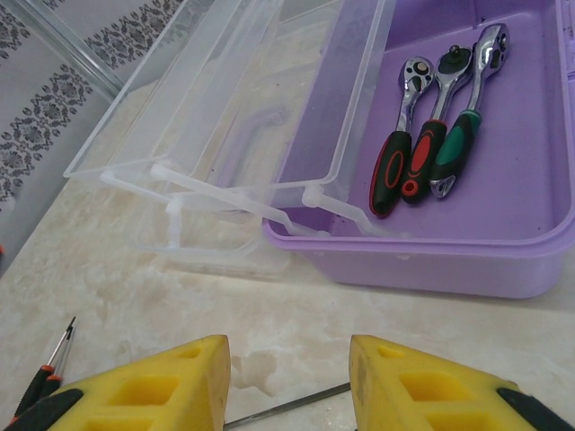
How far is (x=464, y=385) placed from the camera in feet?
0.21

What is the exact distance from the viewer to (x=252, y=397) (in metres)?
0.23

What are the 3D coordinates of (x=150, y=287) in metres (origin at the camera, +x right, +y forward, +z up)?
(-0.135, 0.346, -0.067)

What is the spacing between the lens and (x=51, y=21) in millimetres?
644

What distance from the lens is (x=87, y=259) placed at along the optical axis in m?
0.44

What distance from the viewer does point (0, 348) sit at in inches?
16.76

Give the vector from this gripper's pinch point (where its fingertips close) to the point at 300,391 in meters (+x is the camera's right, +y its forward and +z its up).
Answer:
(0.007, 0.126, -0.072)

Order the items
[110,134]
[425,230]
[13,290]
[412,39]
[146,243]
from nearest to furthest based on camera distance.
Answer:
[425,230], [412,39], [146,243], [13,290], [110,134]

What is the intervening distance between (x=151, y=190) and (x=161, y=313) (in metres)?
0.15

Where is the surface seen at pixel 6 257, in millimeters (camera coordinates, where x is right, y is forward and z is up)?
(-488, 607, -66)

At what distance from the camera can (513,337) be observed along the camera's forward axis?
0.18m

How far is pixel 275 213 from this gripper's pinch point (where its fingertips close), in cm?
10.5

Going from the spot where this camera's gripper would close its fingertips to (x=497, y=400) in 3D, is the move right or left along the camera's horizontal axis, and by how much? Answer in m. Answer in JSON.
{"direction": "right", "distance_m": 0.035}

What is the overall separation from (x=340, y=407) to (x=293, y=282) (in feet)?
0.30

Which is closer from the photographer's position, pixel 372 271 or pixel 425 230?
pixel 372 271

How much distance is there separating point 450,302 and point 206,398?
0.17 meters

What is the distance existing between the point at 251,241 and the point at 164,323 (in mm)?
105

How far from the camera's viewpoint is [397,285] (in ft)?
0.69

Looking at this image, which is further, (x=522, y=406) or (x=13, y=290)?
(x=13, y=290)

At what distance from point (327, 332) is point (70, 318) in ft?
1.02

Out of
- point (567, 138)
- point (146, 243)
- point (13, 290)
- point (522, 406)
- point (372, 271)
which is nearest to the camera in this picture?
point (522, 406)

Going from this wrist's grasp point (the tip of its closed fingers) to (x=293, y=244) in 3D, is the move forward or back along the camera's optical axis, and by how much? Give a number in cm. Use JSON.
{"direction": "forward", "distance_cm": 9.8}

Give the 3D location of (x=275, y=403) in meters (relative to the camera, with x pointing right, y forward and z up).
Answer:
(-0.008, 0.222, -0.117)

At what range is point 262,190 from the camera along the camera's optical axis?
0.18 m

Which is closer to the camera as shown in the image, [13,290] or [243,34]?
[243,34]

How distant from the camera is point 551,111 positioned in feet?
0.74

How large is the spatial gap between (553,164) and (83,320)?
43.3 centimetres
